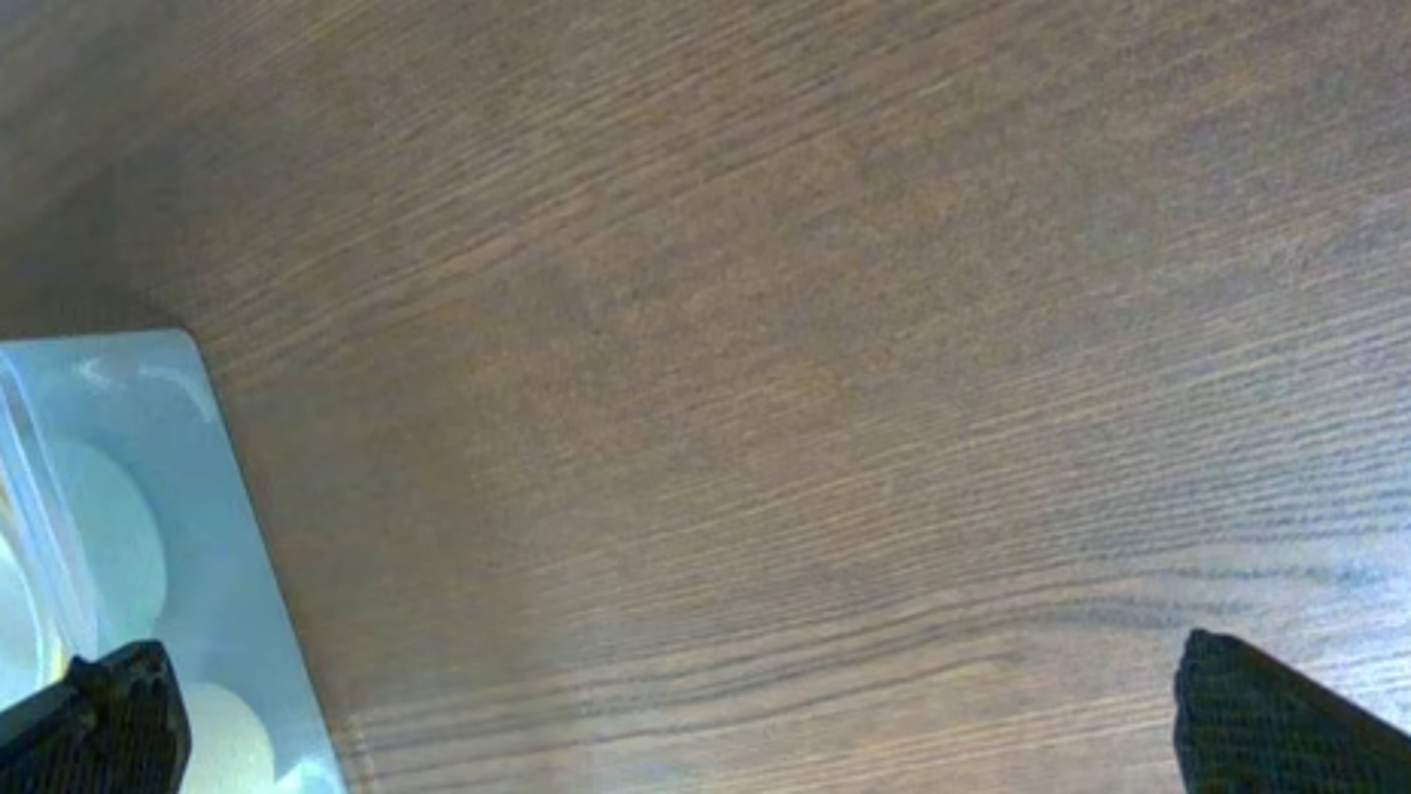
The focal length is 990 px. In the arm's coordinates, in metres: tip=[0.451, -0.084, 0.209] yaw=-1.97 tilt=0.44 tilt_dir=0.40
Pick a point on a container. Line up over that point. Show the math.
Container: at (53, 400)
Going straight down, the gripper lands at: (889, 364)
Error right in the picture ≈ -0.256 m
Error up in the picture ≈ -0.016 m
Picture right, in the arm's axes = (cos(yaw), sin(yaw)) = (cos(-1.97), sin(-1.97)) = (-0.389, -0.921)
Picture up, in the arm's axes = (-sin(yaw), cos(yaw)) = (0.921, -0.389)
Move = error right · picture right + error up · picture up = -0.256 · (-0.389, -0.921) + (-0.016) · (0.921, -0.389) = (0.085, 0.242) m
Goal = tip + move = (0.451, -0.084) + (0.085, 0.242) = (0.536, 0.158) m
Length of the move = √(0.085² + 0.242²) = 0.256 m
Lined up before moving (within 0.02 m)? 0.256 ≥ 0.02, so no
